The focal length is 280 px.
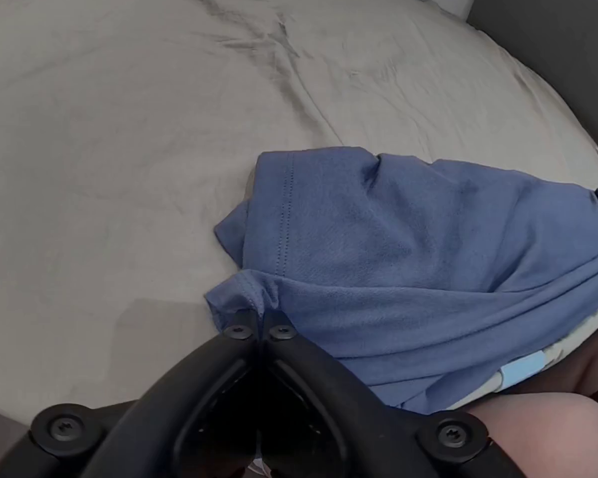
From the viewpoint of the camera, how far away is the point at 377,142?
207 mm

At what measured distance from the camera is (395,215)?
172 millimetres

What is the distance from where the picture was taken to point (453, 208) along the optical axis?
0.18 m

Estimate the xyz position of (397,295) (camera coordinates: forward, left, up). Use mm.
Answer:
(147, -53, -31)

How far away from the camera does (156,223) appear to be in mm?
132

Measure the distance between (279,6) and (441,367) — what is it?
49.6 cm

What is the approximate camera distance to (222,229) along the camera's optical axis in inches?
5.57

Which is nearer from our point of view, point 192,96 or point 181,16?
point 192,96

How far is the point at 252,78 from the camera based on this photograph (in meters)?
0.21

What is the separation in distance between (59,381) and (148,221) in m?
0.09

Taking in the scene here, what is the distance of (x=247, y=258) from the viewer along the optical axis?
143mm

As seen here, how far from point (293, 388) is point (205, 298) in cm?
6.1

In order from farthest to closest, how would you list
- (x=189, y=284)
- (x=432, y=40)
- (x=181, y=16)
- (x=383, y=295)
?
(x=432, y=40), (x=181, y=16), (x=383, y=295), (x=189, y=284)

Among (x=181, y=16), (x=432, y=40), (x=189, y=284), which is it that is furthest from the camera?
(x=432, y=40)

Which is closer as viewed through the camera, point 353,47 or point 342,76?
point 342,76

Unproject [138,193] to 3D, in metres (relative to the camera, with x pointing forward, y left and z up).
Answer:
(0.137, 0.087, 0.023)

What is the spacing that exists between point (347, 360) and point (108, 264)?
12.7 centimetres

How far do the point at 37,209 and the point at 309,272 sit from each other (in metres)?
0.15

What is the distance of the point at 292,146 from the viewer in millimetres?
181

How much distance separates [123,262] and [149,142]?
0.08 m

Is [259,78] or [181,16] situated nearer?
[259,78]

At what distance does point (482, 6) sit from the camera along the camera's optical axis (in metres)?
0.94

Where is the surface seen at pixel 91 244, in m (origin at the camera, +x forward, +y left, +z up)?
(0.116, 0.102, -0.007)
